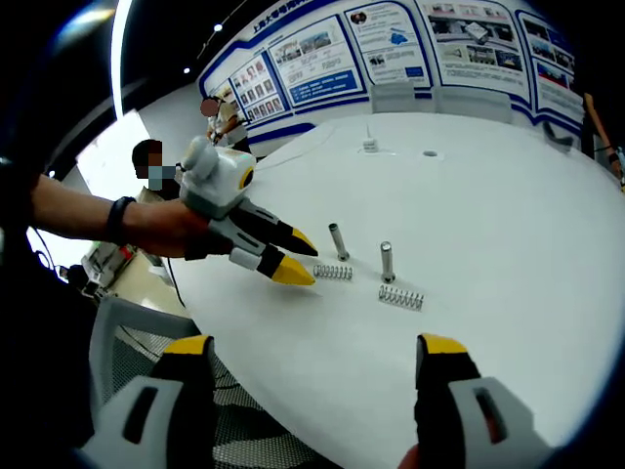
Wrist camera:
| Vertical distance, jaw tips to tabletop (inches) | 3.4 |
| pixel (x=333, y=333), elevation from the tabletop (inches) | 0.0 |
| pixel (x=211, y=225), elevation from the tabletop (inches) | 5.3 |
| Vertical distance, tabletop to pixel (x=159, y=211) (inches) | 6.9 |
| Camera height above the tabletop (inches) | 8.3 |
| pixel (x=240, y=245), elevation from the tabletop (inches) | 4.1 |
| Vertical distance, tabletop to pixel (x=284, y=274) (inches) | 2.3 |
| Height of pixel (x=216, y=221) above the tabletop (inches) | 5.3 |
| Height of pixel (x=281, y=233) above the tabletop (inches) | 2.5 |
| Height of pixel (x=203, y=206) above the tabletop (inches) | 6.1 |
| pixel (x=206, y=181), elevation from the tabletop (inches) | 6.9 |
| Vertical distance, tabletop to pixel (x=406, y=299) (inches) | 0.0 |
